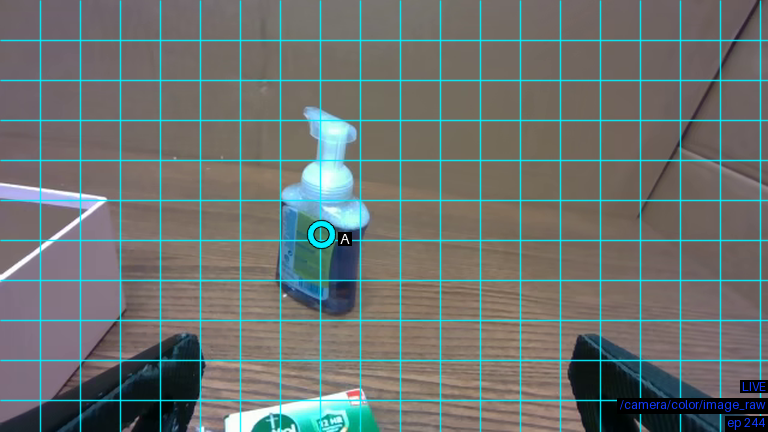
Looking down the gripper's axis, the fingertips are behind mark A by 20.9 cm.
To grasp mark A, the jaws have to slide left.
